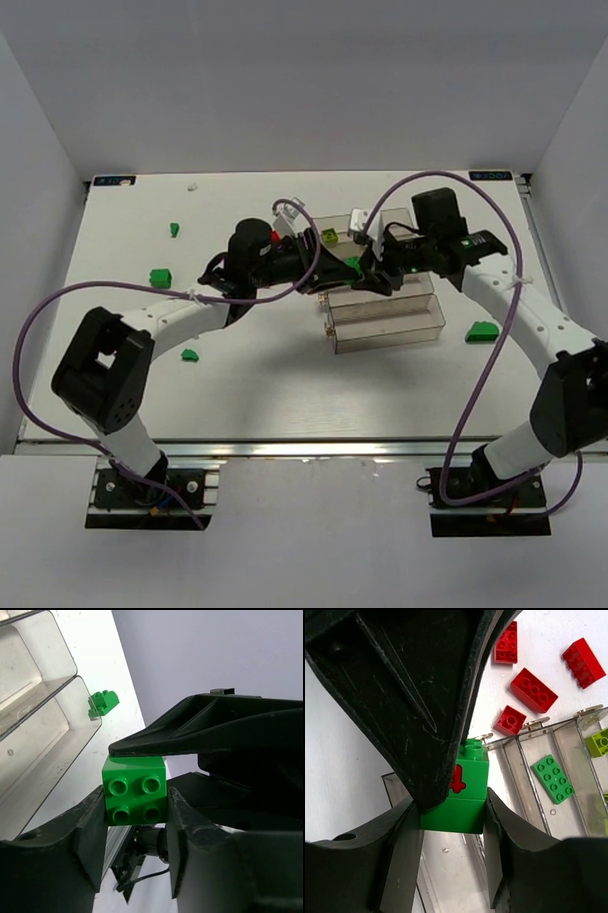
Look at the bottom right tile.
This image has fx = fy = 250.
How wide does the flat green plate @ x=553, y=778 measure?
Approx. 34 mm.
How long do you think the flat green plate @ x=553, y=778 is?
Approx. 64 mm.
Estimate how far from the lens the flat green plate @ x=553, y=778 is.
Approx. 339 mm.
